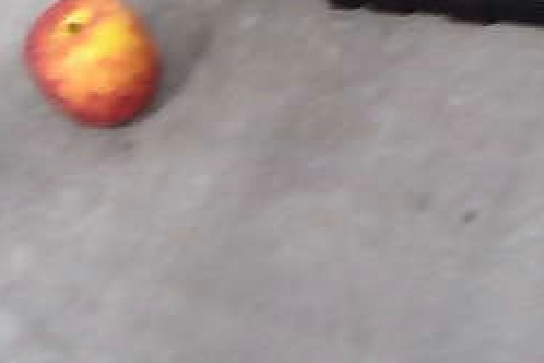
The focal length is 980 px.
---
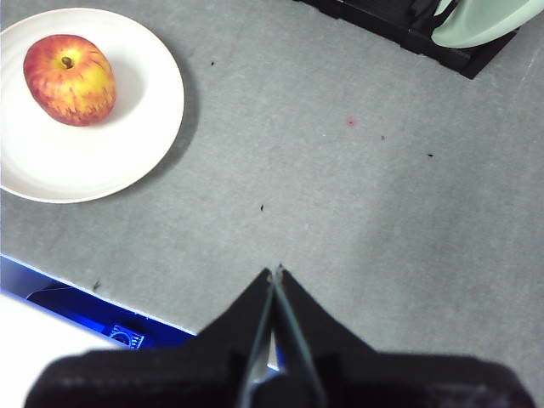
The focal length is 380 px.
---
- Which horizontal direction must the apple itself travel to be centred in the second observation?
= right
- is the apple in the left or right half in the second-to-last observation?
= left
